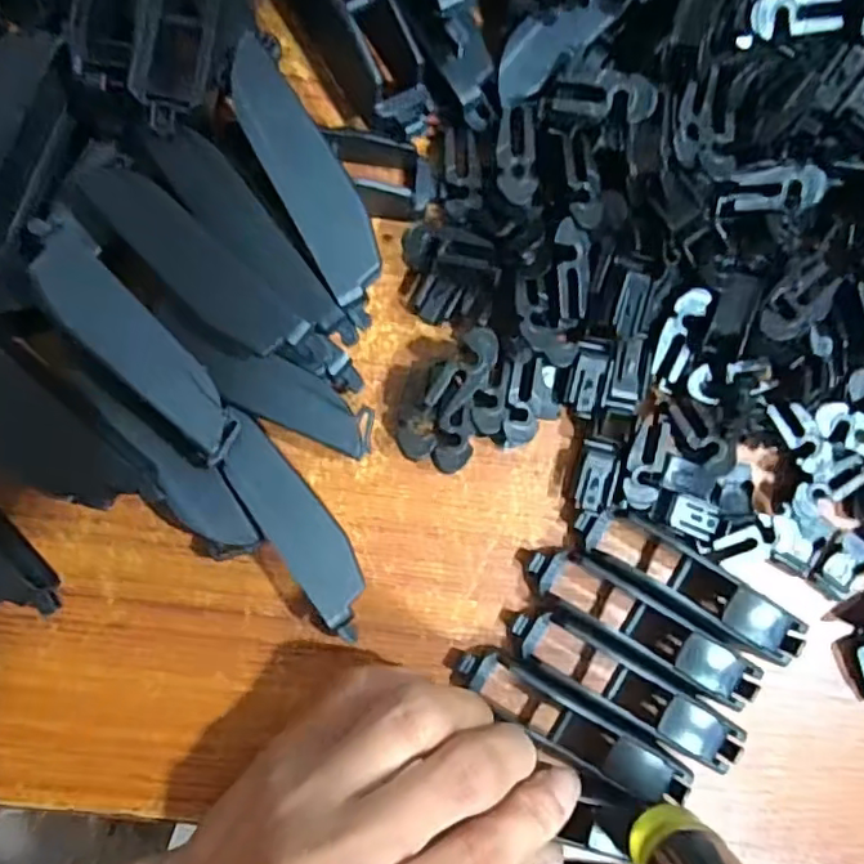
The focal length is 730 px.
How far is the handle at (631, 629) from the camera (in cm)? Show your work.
Edges: (528, 556), (752, 699)
True size ≈ 7.8 cm
Apparent size = √((752 - 528)² + (699 - 556)²) = 266 px
Distance from the camera = focal length · true size / apparent size = 730 · 7.8 / 266 = 21.4 cm
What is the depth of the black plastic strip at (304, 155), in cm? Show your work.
Edges: (236, 46), (368, 291)
True size ≈ 7.2 cm
Apparent size = √((368 - 236)² + (291 - 46)²) = 278 px
Distance from the camera = focal length · true size / apparent size = 730 · 7.2 / 278 = 18.9 cm
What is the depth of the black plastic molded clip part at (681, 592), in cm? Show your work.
Edges: (579, 516), (800, 653)
True size ≈ 7.7 cm
Apparent size = √((800 - 579)² + (653 - 516)²) = 260 px
Distance from the camera = focal length · true size / apparent size = 730 · 7.7 / 260 = 21.6 cm
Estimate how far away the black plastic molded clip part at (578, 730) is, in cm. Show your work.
Edges: (455, 662), (682, 802)
True size ≈ 7.8 cm
Apparent size = √((682 - 455)² + (802 - 662)²) = 267 px
Distance from the camera = focal length · true size / apparent size = 730 · 7.8 / 267 = 21.3 cm
